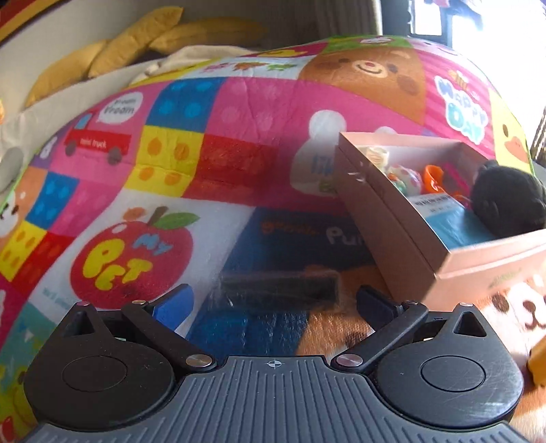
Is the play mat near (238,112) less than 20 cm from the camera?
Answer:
No.
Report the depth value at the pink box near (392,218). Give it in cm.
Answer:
16.3 cm.
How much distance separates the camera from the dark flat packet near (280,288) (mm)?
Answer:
156 mm.
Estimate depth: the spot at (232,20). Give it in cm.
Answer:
68.6 cm.
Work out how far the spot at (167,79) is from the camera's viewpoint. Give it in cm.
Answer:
33.7 cm.
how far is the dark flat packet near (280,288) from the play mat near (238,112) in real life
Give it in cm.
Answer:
23.1 cm.
